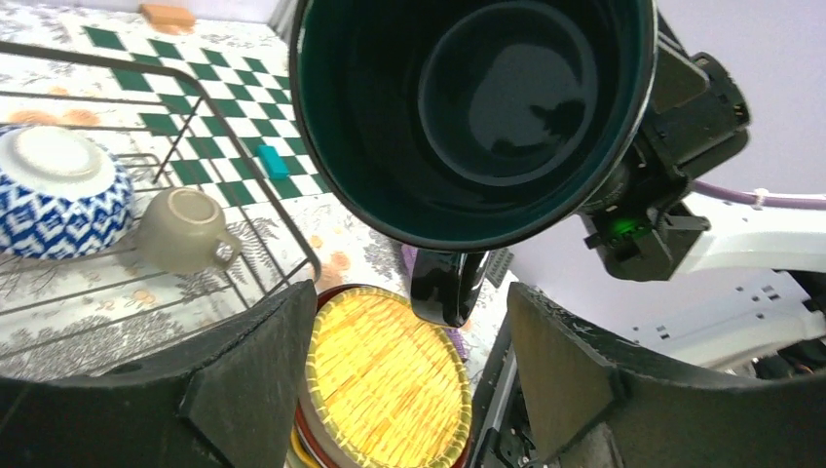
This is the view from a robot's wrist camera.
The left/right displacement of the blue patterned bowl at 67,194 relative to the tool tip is 24.7 cm left.
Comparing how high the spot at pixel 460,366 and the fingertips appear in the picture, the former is lower.
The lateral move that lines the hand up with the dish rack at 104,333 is 23.8 cm left.
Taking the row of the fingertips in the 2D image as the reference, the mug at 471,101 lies above it.
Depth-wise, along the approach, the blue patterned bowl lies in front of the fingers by 13.3 cm.
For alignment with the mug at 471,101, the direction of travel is right.
